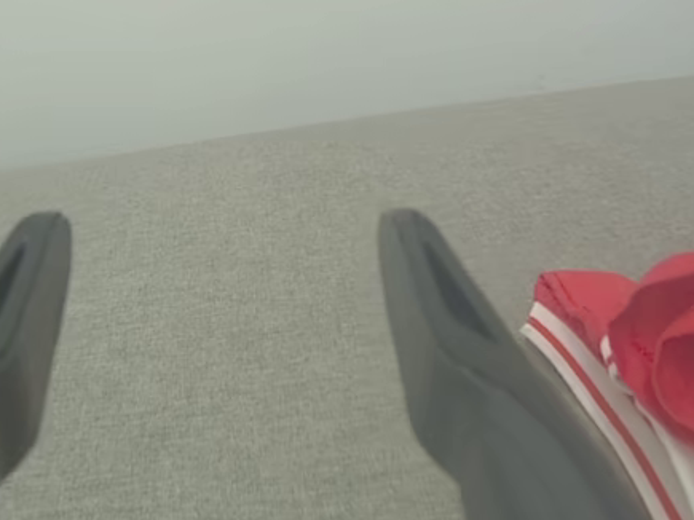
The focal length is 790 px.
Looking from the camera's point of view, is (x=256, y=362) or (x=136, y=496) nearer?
(x=136, y=496)

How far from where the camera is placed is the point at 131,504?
26.4 centimetres

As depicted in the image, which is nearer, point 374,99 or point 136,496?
point 136,496

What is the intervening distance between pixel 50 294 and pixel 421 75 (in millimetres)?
634

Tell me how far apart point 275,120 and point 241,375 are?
0.423 metres

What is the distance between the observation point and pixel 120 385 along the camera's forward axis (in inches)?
12.10

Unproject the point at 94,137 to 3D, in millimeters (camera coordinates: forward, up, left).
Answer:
(681, 110, 228)

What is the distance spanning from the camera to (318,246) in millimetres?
377

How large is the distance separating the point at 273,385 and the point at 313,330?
0.110ft

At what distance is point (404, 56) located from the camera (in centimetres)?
68.1

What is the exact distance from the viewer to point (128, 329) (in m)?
0.335

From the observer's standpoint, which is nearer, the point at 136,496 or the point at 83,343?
the point at 136,496

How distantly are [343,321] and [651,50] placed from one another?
51.6cm

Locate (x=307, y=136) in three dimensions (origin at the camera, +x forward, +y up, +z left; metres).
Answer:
(0.498, 0.080, 0.026)

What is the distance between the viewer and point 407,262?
9.5 centimetres

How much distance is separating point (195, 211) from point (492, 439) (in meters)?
0.361

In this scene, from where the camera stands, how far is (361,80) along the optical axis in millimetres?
686

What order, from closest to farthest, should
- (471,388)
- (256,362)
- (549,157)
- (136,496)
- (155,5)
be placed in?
1. (471,388)
2. (136,496)
3. (256,362)
4. (549,157)
5. (155,5)

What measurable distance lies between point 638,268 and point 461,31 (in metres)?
0.390

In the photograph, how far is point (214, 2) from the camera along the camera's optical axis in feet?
2.073

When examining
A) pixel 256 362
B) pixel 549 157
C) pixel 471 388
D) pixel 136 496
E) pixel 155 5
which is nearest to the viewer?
pixel 471 388

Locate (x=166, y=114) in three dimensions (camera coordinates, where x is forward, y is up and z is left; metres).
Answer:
(0.678, 0.130, 0.161)

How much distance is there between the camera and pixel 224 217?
0.411 metres
